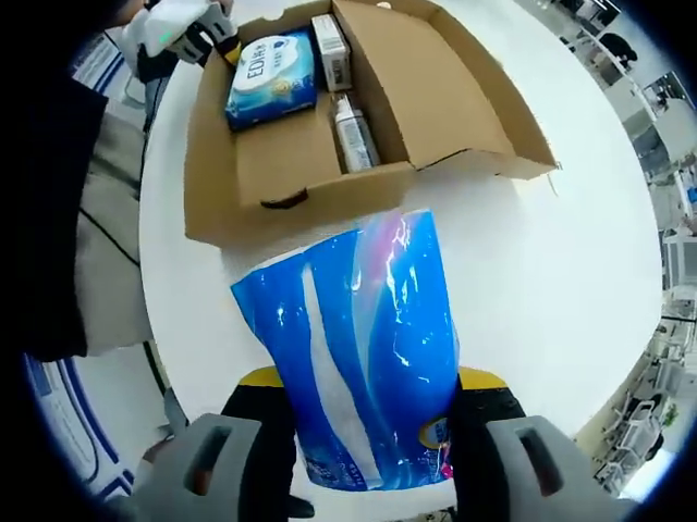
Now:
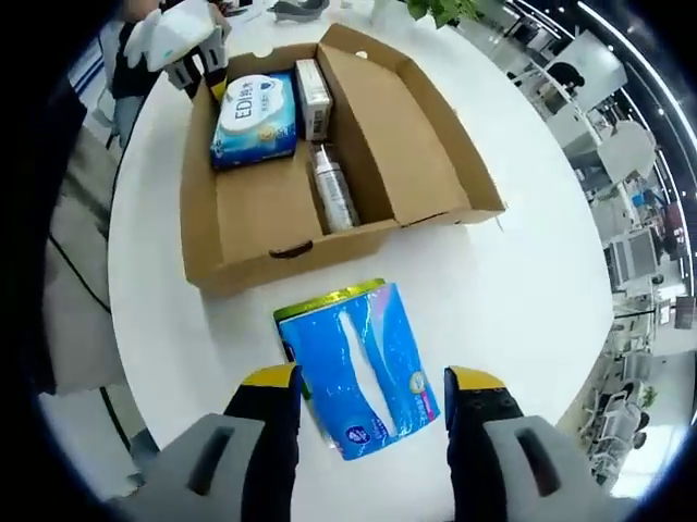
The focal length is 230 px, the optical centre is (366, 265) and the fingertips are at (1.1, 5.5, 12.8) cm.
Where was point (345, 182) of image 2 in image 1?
[367, 129]
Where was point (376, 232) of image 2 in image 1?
[384, 176]
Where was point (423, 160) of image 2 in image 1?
[456, 103]
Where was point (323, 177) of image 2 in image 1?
[342, 125]
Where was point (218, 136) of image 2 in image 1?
[232, 97]
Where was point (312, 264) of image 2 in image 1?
[321, 218]
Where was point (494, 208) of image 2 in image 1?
[544, 161]
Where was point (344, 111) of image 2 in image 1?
[360, 57]
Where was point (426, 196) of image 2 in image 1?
[450, 136]
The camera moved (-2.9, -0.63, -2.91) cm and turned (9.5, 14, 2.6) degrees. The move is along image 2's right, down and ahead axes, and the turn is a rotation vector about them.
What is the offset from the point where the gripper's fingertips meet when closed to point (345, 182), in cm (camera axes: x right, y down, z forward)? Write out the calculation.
Same point in image 1: (367, 129)
Lens distortion: noticeable, but triangulation still works here
Without the rotation = (367, 129) rotated by (-9.5, -14, -2.6) degrees = (307, 174)
Disparity in x = 307 - 345 = -38 px
Pixels from centre = 307 - 366 = -59 px
Depth = (focal length · move right - pixels from centre · move ahead) / disparity = (230 · (-2.9) - (-59) · (-2.91)) / (-38) = (-667 - 171.69) / (-38) = -838.69 / (-38) = 22.1 cm
Right of the camera ≈ -2.2 cm
Down from the camera ≈ -8.4 cm
From the fingertips = (right, down, depth) - fingertips = (-2.2, -8.4, 22.1) - (1.1, 5.5, 12.8) = (-3.3, -13.9, 9.3) cm
Between the fingers? no
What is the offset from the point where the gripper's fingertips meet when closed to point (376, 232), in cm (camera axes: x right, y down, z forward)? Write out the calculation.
Same point in image 1: (384, 176)
Lens distortion: small
Without the rotation = (384, 176) rotated by (-9.5, -14, -2.6) degrees = (325, 217)
Disparity in x = 325 - 376 = -51 px
Pixels from centre = 325 - 366 = -41 px
Depth = (focal length · move right - pixels from centre · move ahead) / disparity = (230 · (-2.9) - (-41) · (-2.91)) / (-51) = (-667 - 119.31) / (-51) = -786.31 / (-51) = 15.4 cm
Right of the camera = (x - centre x) · depth / focal length = (376 - 366) · 15.4 / 230 = 0.7 cm
Down from the camera = (y - centre y) · depth / focal length = (232 - 265) · 15.4 / 230 = -2.2 cm
From the fingertips = (right, down, depth) - fingertips = (0.7, -2.2, 15.4) - (1.1, 5.5, 12.8) = (-0.4, -7.7, 2.6) cm
Between the fingers? no
